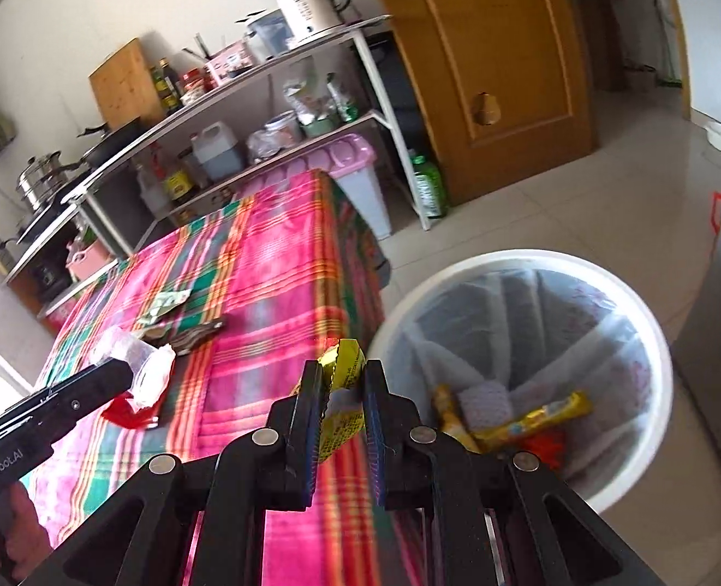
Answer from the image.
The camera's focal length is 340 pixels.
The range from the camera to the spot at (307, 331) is twenty-six centimetres.
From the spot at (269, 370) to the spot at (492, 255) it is twenty-two centimetres.
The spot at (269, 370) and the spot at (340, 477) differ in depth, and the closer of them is the spot at (340, 477).
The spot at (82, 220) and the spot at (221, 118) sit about sixty-nine centimetres from each other.
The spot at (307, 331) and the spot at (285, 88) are one hundred centimetres apart.
